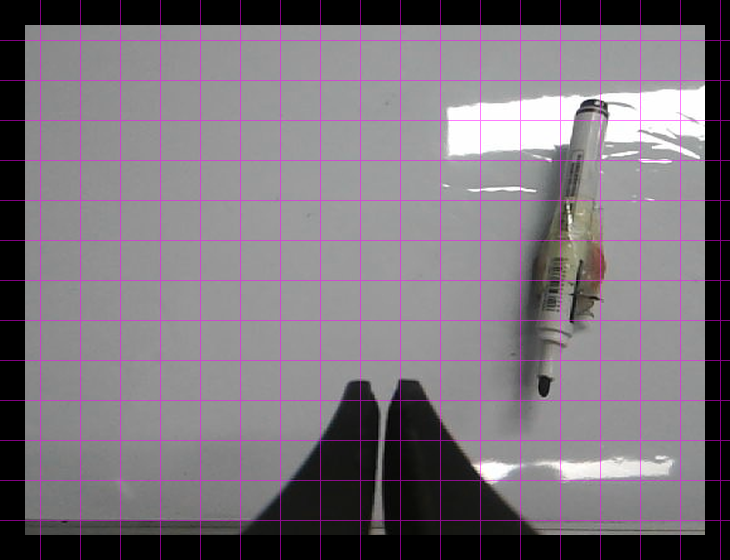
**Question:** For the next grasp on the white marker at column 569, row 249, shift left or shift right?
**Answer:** Right

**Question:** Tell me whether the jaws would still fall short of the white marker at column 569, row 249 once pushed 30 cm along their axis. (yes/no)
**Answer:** No

